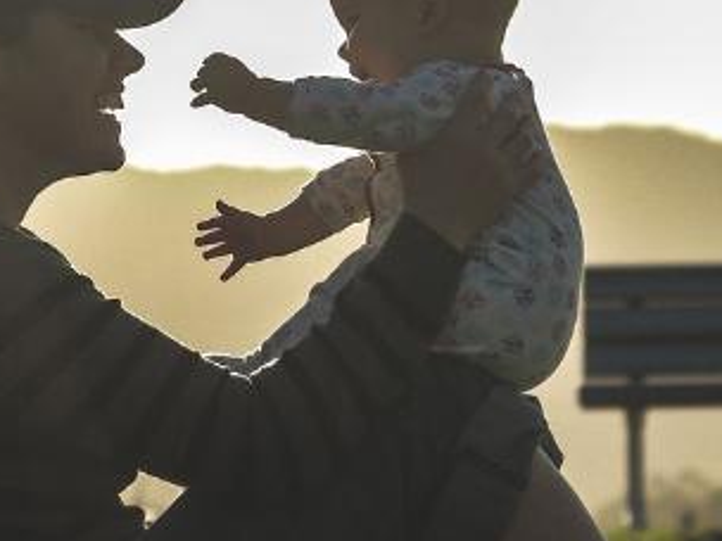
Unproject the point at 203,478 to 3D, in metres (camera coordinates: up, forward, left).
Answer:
(-0.27, 6.14, 0.21)

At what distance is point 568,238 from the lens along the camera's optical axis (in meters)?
7.06

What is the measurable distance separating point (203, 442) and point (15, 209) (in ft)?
2.43

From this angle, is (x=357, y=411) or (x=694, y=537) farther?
(x=694, y=537)

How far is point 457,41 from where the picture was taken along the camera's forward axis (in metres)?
7.54

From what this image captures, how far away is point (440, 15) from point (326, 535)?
5.07 ft

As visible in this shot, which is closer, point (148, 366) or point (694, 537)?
point (148, 366)

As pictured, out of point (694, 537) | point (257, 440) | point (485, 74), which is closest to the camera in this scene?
point (257, 440)

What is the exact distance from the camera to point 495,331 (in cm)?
667

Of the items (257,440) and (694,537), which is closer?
(257,440)

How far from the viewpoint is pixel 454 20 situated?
7.57 m

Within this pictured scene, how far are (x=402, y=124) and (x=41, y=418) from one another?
111 cm

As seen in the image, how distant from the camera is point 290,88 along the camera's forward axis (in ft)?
24.0

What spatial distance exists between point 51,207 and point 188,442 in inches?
49.0

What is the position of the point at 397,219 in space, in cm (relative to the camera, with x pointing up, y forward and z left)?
(7, 652, -5)

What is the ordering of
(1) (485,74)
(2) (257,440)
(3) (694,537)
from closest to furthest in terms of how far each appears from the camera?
(2) (257,440) → (1) (485,74) → (3) (694,537)

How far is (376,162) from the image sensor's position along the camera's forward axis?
8.01m

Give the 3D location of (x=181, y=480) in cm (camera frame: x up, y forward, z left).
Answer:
(-28, 618, 23)

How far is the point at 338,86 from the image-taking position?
23.7 feet

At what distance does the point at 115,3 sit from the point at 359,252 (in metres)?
0.59

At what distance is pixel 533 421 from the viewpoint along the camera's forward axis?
646 centimetres

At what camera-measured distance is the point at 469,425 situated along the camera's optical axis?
6372 millimetres

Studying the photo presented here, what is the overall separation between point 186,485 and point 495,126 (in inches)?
34.0
